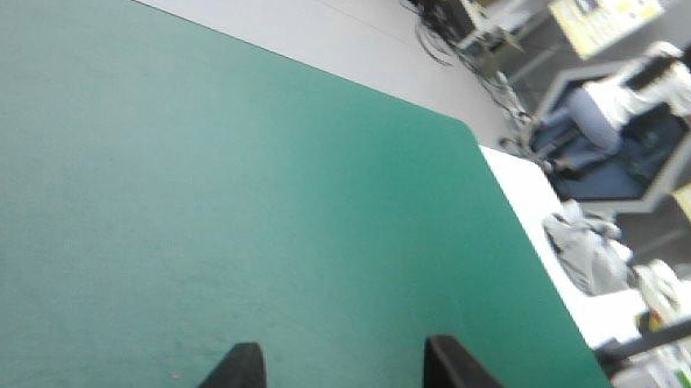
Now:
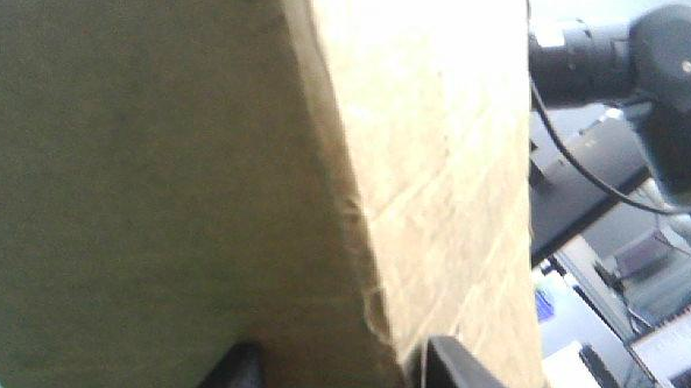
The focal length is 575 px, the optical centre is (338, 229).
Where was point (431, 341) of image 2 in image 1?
on the gripper
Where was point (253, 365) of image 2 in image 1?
on the gripper
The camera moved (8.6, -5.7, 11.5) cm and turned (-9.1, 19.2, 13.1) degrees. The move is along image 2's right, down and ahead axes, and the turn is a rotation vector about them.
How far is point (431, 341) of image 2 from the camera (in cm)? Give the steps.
Match in image 1: it moves with the camera, so can't triangulate
Depth ≈ 11.3 cm
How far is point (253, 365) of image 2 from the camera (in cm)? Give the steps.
Match in image 1: it moves with the camera, so can't triangulate
Depth ≈ 10.5 cm
